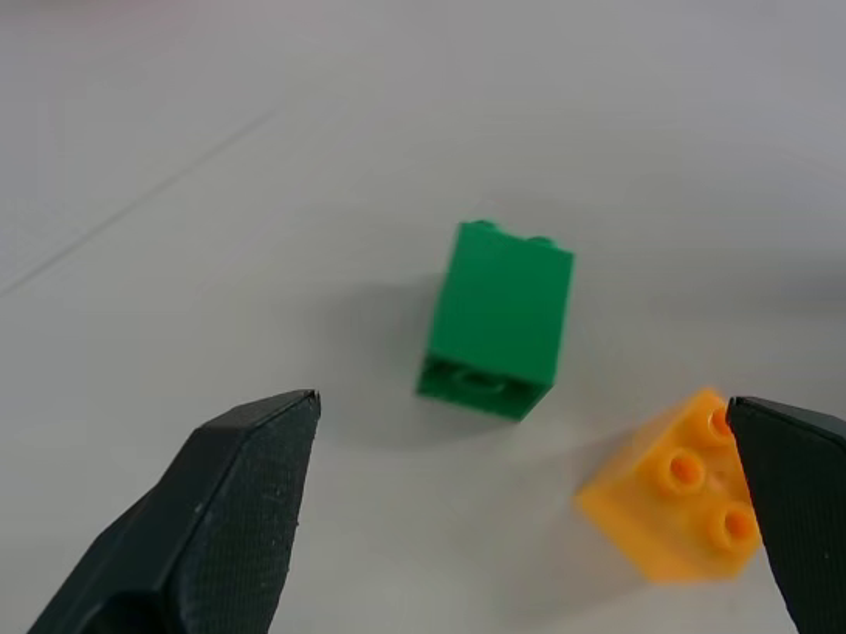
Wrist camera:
1. Hauling the upright orange-yellow cube near (x=680, y=490) over to the green cube near (x=499, y=323), which side of the upright orange-yellow cube near (x=680, y=490) is the trailing side, left or right?
right
2. Would pulling the upright orange-yellow cube near (x=680, y=490) toward the green cube near (x=499, y=323) mean dragging it to the right in the image?
no
